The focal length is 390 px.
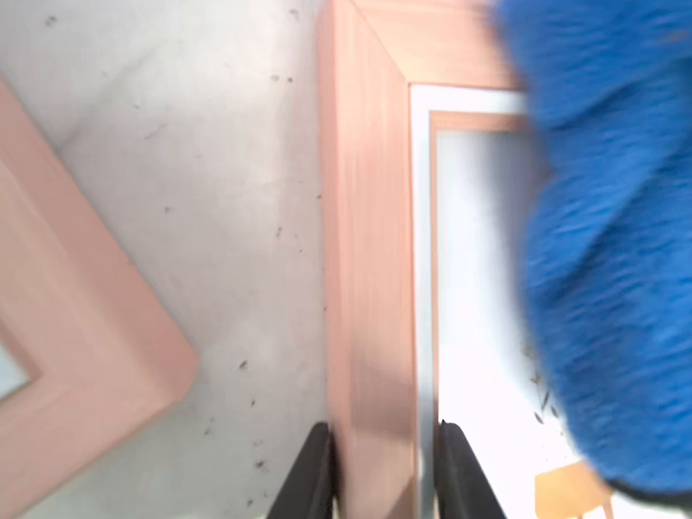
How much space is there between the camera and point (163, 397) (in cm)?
8.0

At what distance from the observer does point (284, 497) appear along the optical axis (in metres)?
0.076

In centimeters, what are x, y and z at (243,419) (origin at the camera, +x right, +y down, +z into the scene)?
(-2.3, 3.5, 10.0)

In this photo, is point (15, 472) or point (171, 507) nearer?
point (15, 472)

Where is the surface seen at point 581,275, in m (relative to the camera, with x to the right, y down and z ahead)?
(0.052, 0.003, 0.080)

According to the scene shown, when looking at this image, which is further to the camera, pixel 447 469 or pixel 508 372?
pixel 508 372

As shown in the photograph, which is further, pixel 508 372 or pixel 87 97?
pixel 508 372

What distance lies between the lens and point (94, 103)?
0.085 meters

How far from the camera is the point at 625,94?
2.65 inches

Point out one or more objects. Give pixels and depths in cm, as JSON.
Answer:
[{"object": "blue cloth", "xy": [687, 273], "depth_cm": 6.7}]

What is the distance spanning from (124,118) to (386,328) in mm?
69

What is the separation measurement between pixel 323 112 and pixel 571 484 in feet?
0.408

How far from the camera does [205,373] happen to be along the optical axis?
0.319 feet

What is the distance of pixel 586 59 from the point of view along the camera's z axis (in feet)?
0.225

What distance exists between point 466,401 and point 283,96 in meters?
0.086

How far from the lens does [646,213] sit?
0.233 feet

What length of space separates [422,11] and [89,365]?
90 millimetres

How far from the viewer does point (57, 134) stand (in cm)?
8.5
